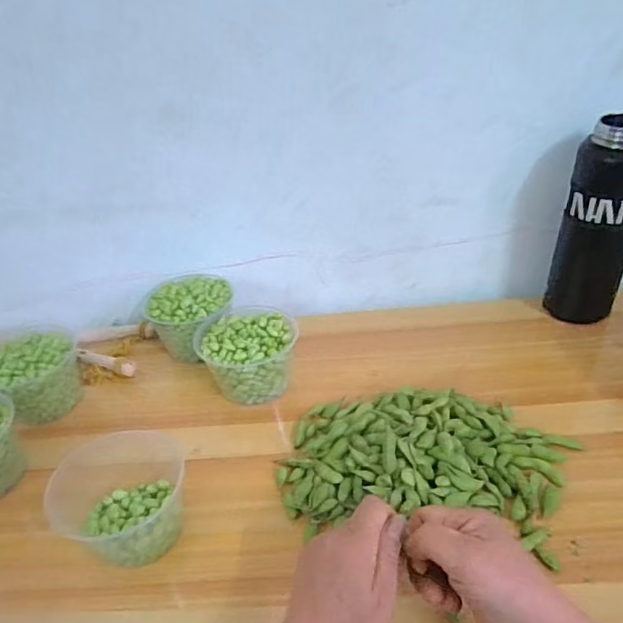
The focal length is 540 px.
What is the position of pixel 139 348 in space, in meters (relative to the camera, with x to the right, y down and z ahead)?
(-0.230, 0.058, 0.716)

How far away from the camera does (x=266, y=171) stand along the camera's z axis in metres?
0.661

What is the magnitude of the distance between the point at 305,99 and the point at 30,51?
0.281 m

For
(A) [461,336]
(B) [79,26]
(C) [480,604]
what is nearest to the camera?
(C) [480,604]

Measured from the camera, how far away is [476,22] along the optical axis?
23.68 inches

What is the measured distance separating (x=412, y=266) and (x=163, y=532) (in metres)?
0.459

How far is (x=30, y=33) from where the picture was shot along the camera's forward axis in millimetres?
592

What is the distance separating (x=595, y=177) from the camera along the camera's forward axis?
0.603 meters

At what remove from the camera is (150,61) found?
0.599 m

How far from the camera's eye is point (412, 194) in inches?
27.12

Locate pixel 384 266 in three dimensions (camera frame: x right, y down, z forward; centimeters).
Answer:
(9.5, -4.8, 72.9)

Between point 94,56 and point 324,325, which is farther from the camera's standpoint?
point 324,325

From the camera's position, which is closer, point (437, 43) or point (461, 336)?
point (437, 43)

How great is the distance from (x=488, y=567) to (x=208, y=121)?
20.75 inches

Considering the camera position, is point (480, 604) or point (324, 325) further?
point (324, 325)

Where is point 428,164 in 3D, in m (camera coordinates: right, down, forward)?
(0.137, -0.161, 0.673)

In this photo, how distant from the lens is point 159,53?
59.5 cm

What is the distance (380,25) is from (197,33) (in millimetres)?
179

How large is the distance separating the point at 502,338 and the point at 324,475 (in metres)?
0.303

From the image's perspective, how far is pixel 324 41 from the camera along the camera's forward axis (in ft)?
1.956

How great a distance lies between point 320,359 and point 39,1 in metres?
0.454

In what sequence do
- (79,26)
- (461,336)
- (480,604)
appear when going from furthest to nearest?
(461,336) > (79,26) > (480,604)

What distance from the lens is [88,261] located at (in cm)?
72.3
